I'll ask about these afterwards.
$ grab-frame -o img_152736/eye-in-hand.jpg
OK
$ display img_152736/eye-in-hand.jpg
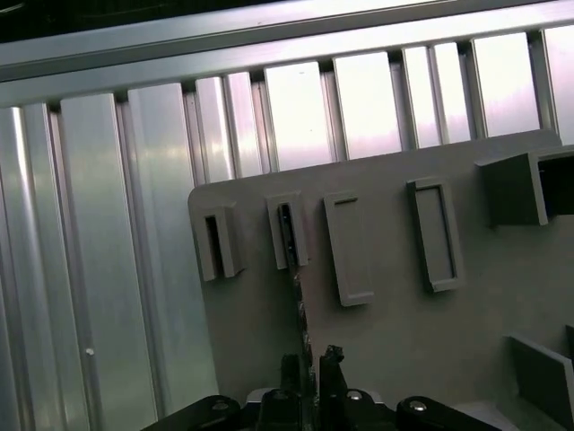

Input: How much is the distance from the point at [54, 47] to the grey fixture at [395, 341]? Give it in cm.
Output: 25.3
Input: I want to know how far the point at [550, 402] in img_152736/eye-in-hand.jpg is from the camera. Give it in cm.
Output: 16.5
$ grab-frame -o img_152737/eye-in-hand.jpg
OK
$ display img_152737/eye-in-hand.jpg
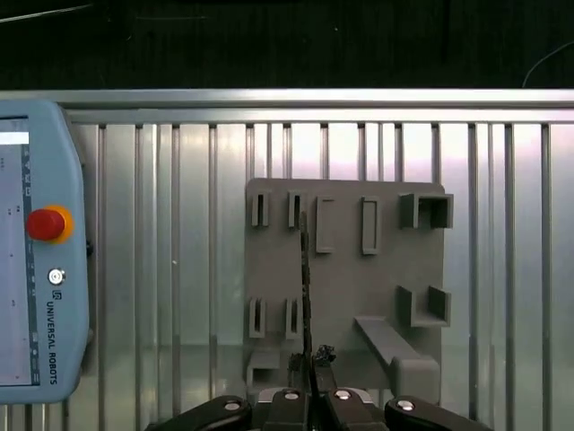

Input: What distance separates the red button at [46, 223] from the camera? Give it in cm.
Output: 31.5
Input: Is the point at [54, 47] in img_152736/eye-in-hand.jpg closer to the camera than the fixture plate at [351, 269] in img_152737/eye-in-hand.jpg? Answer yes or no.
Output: yes
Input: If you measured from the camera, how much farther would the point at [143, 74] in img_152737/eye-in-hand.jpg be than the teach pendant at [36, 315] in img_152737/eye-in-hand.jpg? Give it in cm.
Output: 82.3
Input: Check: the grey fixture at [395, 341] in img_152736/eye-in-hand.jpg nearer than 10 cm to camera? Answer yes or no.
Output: no
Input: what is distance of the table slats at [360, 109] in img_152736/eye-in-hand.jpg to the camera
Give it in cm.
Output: 20.0
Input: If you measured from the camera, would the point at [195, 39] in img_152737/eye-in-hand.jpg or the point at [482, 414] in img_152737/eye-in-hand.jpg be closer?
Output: point at [482, 414] in img_152737/eye-in-hand.jpg
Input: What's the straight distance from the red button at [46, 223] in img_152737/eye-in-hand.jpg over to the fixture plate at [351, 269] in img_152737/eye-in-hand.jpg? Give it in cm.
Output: 29.2
